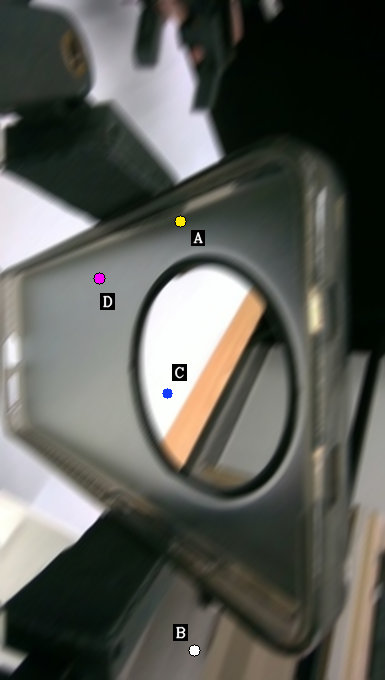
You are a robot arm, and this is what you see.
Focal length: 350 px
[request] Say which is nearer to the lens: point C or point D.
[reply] Point D
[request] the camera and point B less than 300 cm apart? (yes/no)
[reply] Yes
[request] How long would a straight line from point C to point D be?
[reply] Roughly 41.7 cm
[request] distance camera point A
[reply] Roughly 6.9 cm
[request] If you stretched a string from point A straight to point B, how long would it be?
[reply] Roughly 215.9 cm
